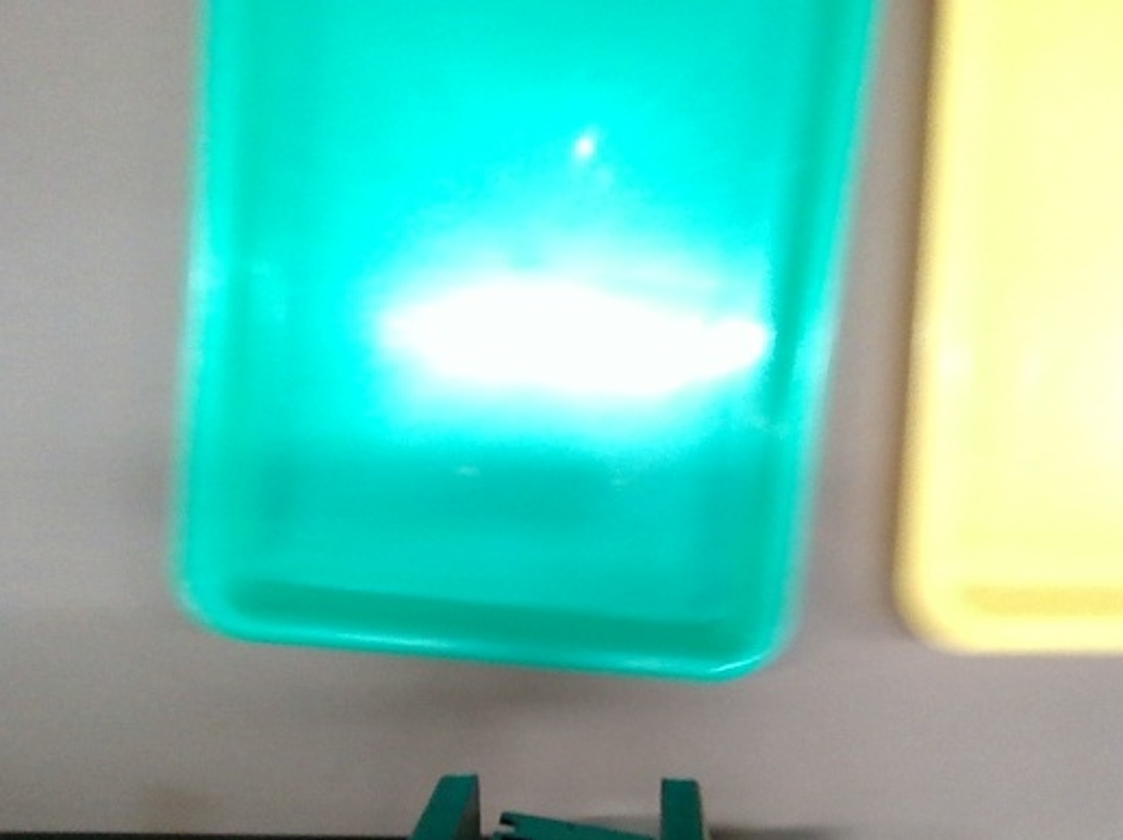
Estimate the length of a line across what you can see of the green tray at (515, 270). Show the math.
True size ≈ 25.3 cm
Opposite edges: (191, 303), (828, 341)
Size in pixels = √((828 − 191)² + (341 − 303)²) = 638 px
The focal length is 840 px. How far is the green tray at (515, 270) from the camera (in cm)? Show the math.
Distance from the camera = focal length × true size / size in pixels = 840 × 25.3 / 638 = 33.3 cm
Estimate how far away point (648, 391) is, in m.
0.37
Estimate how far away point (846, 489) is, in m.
0.38
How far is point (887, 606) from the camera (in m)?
0.39
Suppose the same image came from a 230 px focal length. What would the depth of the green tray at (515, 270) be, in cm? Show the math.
Distance from the camera = focal length × true size / size in pixels = 230 × 25.3 / 638 = 9.1 cm
